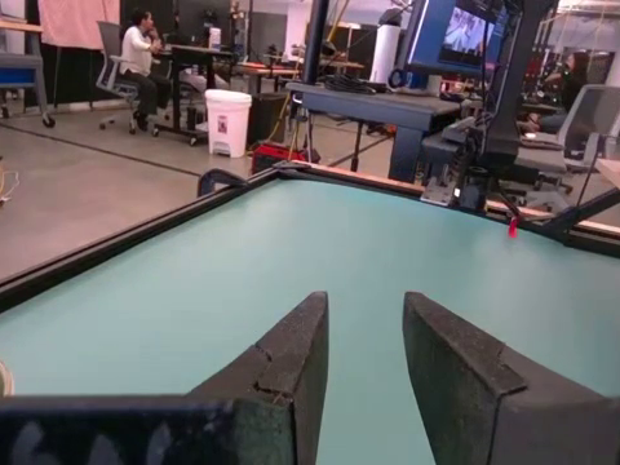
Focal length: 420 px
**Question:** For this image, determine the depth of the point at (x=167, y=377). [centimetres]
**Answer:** It's about 32.1 centimetres away.

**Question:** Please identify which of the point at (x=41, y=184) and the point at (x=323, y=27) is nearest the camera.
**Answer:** Should be the point at (x=323, y=27).

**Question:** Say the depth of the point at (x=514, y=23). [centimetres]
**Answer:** It's roughly 61.8 centimetres from the lens.

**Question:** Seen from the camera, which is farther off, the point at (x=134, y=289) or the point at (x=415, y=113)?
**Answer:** Looks like the point at (x=415, y=113).

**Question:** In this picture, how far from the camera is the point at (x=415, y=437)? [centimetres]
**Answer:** Close to 28.9 centimetres.

